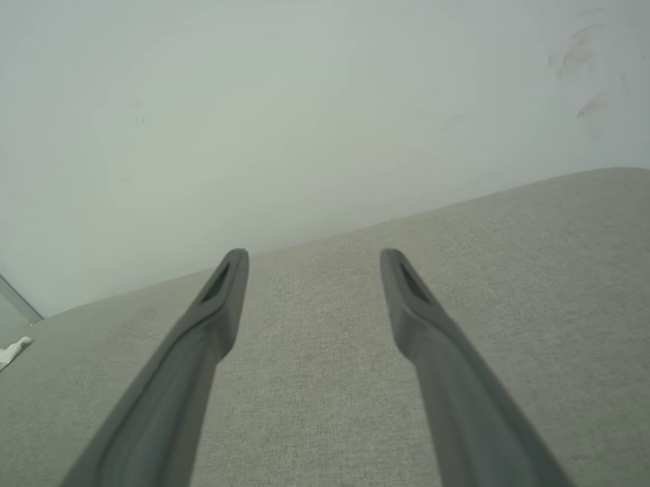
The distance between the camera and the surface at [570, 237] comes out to 33.2 centimetres.
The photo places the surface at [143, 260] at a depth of 78.0 centimetres.
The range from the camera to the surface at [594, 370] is 21.9 centimetres.
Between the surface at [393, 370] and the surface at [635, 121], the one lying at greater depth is the surface at [635, 121].
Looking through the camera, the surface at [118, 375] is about 36.2 centimetres away.
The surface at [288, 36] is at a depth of 52.6 centimetres.
